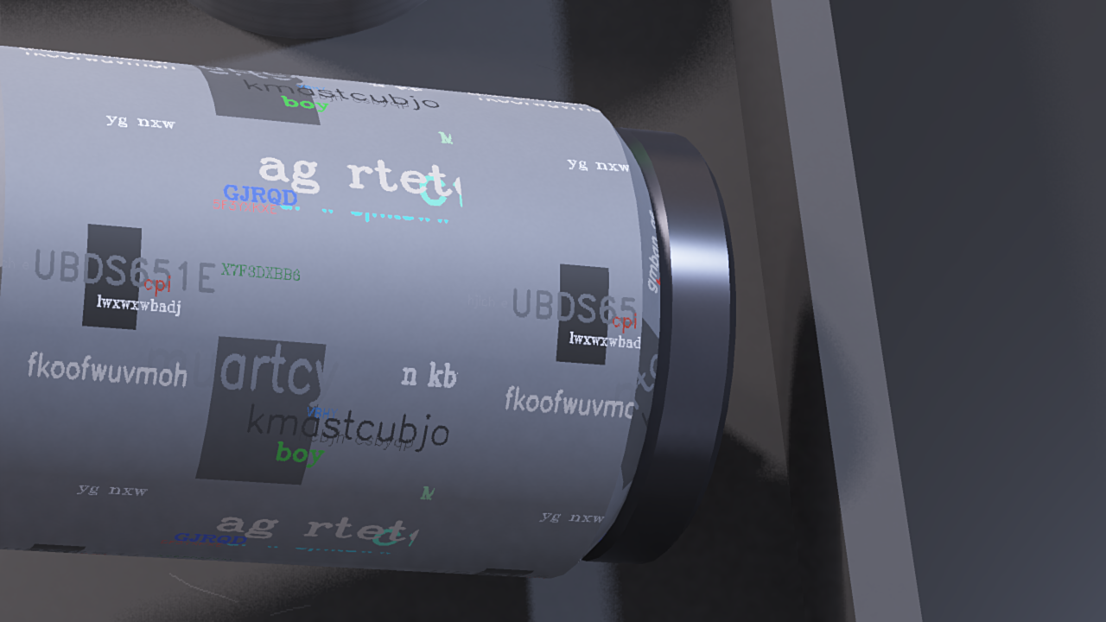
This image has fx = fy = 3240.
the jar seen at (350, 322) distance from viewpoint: 55.5 centimetres.
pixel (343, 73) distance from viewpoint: 74.1 centimetres.
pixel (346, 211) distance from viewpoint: 55.9 centimetres.
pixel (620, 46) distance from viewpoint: 74.5 centimetres.
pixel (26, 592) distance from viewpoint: 66.4 centimetres.
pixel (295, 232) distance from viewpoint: 55.5 centimetres.
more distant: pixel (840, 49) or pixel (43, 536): Pixel (840, 49).
